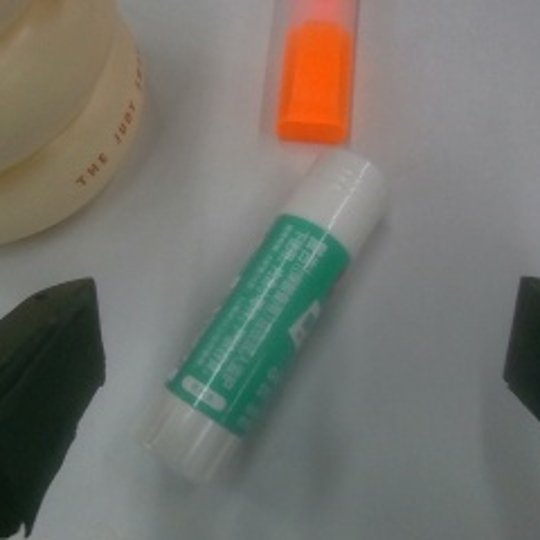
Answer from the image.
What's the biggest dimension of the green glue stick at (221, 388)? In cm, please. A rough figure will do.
10 centimetres

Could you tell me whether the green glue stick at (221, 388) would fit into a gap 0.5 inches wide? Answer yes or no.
no

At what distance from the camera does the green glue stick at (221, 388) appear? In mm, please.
122 millimetres

